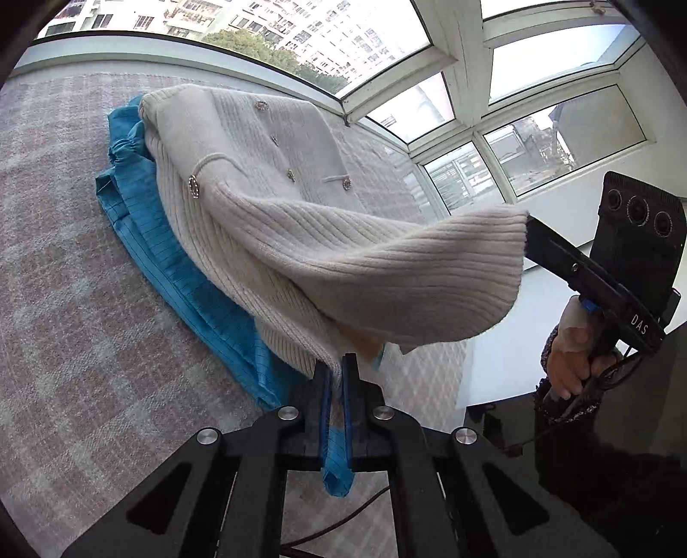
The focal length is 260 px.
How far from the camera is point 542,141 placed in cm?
85.7

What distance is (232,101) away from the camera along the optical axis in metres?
0.13

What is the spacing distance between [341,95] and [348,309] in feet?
2.02

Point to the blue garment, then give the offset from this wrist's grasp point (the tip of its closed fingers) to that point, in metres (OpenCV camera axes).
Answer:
(172,258), offset (-0.100, -0.053, 0.005)

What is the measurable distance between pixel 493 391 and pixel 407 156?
101.1cm

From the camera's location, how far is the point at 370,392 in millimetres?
85

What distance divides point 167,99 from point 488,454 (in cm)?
22.8

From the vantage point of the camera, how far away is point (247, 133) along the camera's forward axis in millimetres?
135

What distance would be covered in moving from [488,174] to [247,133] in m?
1.29

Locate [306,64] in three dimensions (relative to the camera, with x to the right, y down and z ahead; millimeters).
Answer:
(-60, -419, 356)

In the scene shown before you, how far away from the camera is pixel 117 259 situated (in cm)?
11.9

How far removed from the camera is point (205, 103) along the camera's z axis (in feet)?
0.37

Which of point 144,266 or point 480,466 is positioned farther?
point 144,266

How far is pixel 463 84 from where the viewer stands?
529 millimetres

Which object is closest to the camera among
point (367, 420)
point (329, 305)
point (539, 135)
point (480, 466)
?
point (480, 466)

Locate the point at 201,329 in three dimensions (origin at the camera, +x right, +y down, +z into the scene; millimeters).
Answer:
(-82, 24, 140)

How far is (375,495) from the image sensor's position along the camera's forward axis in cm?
20.3

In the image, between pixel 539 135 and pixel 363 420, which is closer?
pixel 363 420
